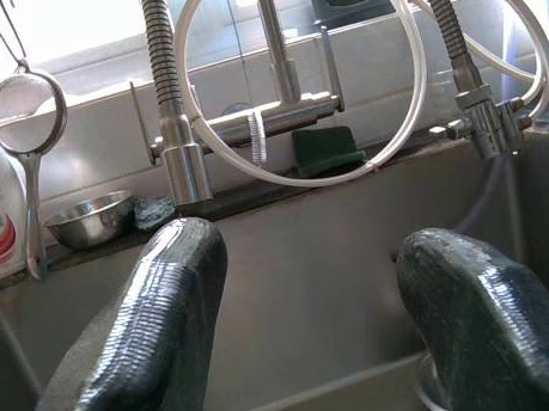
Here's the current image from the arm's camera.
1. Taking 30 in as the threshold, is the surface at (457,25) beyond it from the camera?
no
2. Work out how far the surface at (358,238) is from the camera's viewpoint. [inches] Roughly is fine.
about 19 in
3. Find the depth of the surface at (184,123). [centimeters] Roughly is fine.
about 26 cm
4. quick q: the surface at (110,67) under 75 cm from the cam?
yes
